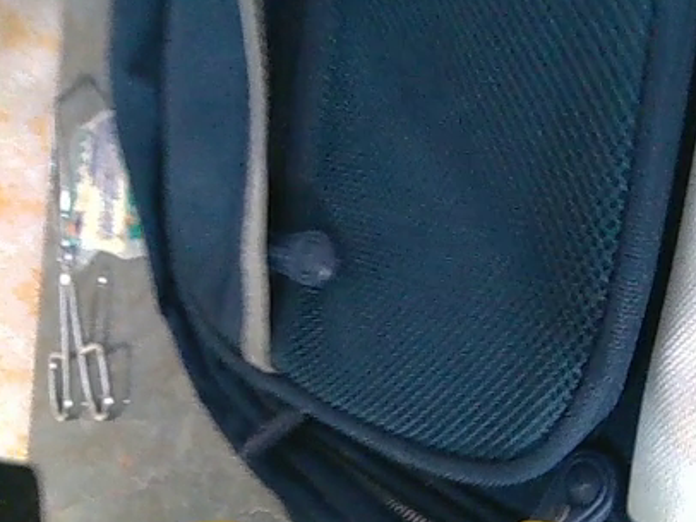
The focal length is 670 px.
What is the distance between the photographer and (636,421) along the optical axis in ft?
0.376

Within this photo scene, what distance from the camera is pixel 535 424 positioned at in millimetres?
117

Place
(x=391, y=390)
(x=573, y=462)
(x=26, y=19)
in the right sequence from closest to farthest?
(x=573, y=462)
(x=391, y=390)
(x=26, y=19)

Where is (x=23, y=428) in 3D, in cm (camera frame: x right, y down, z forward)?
(-28.0, 14.5, 58.0)

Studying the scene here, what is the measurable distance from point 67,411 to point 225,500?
0.202m

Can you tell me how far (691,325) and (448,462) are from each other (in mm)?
54

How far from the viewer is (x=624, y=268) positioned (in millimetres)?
106

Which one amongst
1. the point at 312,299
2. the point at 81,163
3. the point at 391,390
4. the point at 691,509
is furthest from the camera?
the point at 81,163

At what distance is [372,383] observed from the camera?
15.0 cm

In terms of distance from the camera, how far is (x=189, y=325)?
0.223 metres

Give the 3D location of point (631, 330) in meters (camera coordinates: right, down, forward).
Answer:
(0.046, 0.011, 0.107)

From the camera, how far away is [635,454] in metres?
0.112

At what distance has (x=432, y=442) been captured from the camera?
136 mm

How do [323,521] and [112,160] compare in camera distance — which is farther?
[112,160]

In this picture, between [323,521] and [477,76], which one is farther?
[323,521]

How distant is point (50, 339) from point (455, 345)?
43.7cm

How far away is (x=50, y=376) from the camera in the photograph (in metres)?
0.480

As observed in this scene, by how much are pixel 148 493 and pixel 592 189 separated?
30.9 cm

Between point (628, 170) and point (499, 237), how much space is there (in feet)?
0.089

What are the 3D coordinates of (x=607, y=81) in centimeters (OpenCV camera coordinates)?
(4.3, -2.9, 11.0)

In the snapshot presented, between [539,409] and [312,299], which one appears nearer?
[539,409]

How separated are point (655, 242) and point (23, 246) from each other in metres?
0.574

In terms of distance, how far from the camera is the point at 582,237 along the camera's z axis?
113 mm
